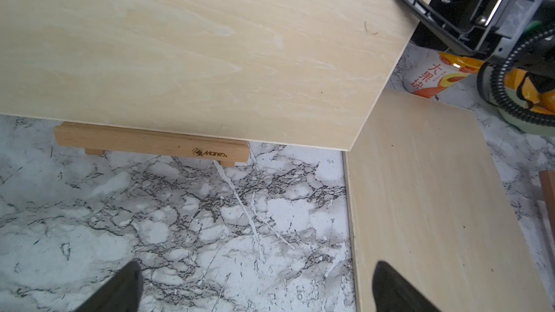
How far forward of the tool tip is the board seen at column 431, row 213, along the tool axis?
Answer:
The board seen at column 431, row 213: 0.209 meters.
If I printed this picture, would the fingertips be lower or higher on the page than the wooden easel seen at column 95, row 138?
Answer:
In the picture, the fingertips appear lower than the wooden easel seen at column 95, row 138.
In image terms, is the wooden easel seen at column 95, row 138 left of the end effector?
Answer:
yes
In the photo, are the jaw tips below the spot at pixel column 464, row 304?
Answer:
No.
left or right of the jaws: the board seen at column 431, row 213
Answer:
The answer is right.
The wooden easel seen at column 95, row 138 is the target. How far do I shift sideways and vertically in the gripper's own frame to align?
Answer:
Move the gripper 0.158 meters left and 0.029 meters down.
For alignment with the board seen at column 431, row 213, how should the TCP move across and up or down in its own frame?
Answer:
The in-plane displacement from the gripper axis to the board seen at column 431, row 213 amounts to 0.259 meters right and 0.173 meters down.
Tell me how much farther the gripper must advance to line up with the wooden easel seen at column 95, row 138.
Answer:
About 0.157 meters, forward only.
